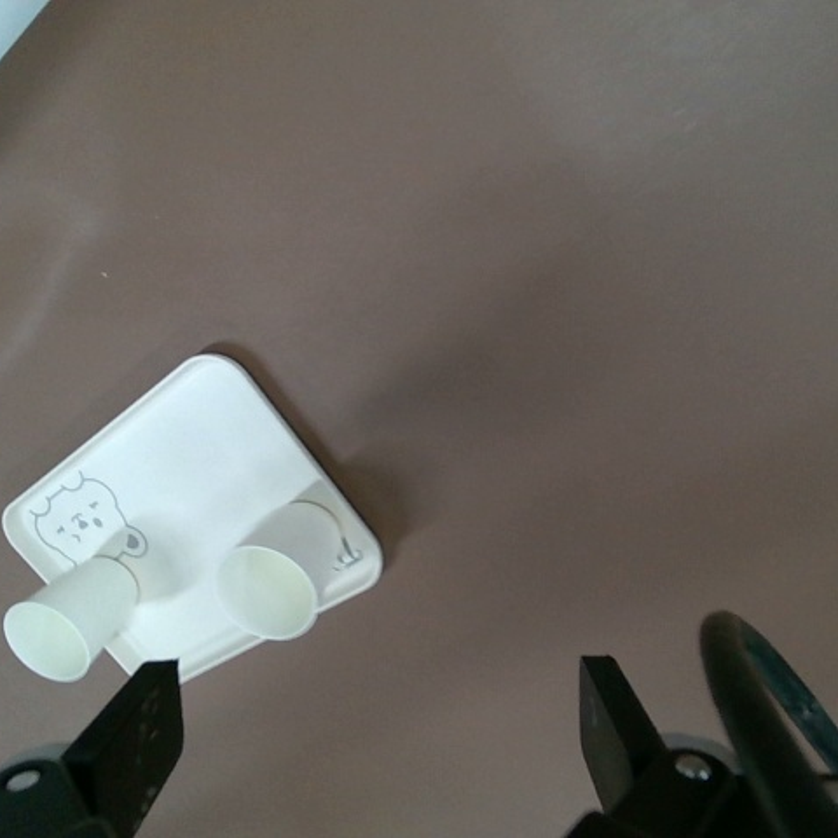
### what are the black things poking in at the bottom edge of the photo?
the gripper's fingers

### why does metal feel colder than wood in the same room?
metal conducts heat away from your hand faster than wood does.

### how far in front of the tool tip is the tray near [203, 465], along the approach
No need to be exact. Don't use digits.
Three hundred sixty-seven millimetres

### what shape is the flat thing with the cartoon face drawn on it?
it's a rectangle with rounded corners.

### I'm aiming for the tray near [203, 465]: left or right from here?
Left

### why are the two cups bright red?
they're not red, they're white

